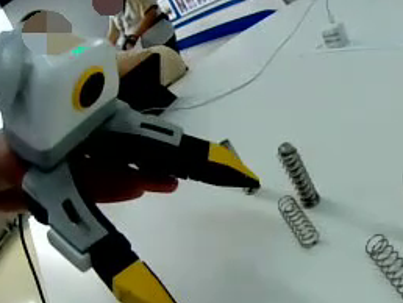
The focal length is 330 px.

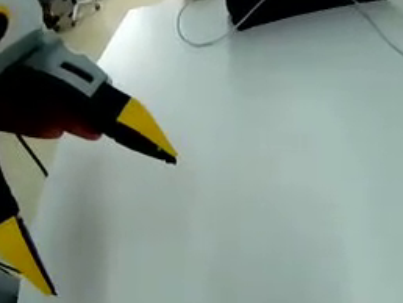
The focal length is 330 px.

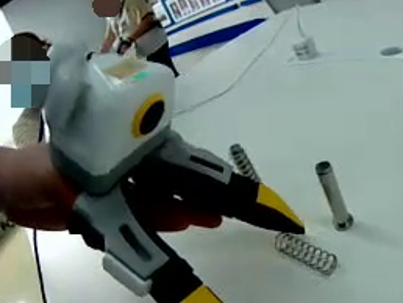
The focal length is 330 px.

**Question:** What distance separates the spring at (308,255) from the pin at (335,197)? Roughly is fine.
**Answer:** approx. 47 mm

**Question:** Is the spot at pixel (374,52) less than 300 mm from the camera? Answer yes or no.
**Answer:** no

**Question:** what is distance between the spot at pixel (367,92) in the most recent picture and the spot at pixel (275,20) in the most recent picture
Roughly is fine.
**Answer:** approx. 852 mm

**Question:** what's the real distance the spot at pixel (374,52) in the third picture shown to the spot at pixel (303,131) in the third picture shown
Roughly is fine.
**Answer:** approx. 245 mm

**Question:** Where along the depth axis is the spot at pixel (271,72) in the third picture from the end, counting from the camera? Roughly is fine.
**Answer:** approx. 563 mm

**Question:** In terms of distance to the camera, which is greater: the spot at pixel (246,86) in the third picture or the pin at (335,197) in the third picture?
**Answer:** the spot at pixel (246,86) in the third picture

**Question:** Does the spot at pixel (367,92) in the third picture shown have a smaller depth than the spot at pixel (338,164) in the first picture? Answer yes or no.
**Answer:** no

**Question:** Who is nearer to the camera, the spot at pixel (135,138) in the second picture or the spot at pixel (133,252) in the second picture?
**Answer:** the spot at pixel (135,138) in the second picture

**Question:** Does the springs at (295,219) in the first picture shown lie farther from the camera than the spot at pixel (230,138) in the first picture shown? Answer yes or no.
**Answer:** no

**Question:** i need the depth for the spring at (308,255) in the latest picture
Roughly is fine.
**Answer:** approx. 220 mm

